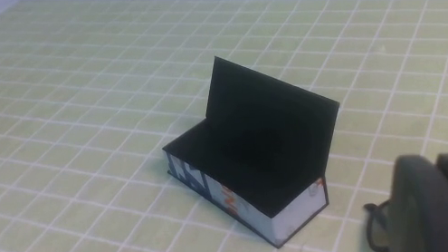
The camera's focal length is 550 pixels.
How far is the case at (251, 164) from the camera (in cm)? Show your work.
True span ~ 13.8 cm
Edge pixels: (225, 210), (296, 87)
Span in the image = sqrt((296 - 225)**2 + (210 - 87)**2) = 142 px
Depth = focal length * true span / span in the image = 550 * 13.8 / 142 = 53.5 cm
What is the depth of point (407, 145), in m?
0.563
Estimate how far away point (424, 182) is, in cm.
10.1
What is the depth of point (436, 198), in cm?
9.4
